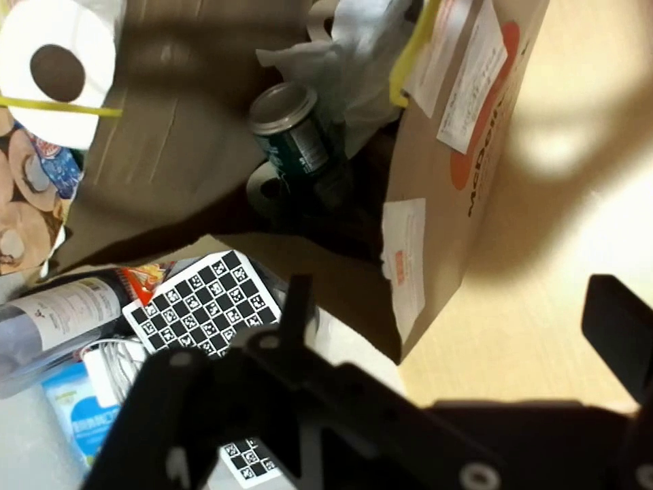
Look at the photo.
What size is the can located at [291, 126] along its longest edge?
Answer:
102mm.
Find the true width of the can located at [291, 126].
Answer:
49mm.
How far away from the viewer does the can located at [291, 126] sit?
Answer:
345mm.
